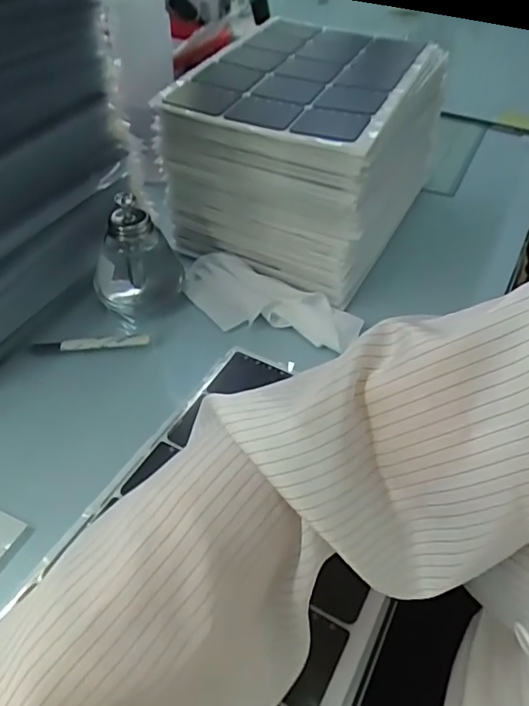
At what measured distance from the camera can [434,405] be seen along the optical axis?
22.3 cm

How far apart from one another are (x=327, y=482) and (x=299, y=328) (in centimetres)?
28.4

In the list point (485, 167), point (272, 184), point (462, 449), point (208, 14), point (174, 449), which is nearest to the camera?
point (462, 449)

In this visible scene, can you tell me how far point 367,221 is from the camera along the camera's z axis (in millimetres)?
480

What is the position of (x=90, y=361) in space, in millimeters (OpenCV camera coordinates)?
(-150, 7, 483)

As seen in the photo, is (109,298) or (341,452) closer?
(341,452)

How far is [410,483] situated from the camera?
9.23 inches

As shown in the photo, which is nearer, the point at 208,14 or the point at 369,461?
the point at 369,461

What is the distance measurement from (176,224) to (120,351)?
0.506 feet

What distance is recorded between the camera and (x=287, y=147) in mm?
447

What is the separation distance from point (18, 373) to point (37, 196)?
0.151 metres

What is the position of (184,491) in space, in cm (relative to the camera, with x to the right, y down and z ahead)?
(-3.4, 5.9, 23.7)

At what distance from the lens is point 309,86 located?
1.771 ft

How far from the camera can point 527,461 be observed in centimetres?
20.6

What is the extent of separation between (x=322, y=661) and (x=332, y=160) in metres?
0.344

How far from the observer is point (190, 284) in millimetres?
544

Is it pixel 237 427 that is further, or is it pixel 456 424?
pixel 237 427

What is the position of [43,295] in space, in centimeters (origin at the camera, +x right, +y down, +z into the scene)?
(-19.3, -5.0, 49.1)

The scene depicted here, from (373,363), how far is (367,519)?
0.066m

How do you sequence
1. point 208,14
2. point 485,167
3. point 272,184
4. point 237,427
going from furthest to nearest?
point 208,14
point 485,167
point 272,184
point 237,427

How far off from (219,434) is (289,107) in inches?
14.26

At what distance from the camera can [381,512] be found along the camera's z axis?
0.238 m

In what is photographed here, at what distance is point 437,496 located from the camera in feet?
0.749
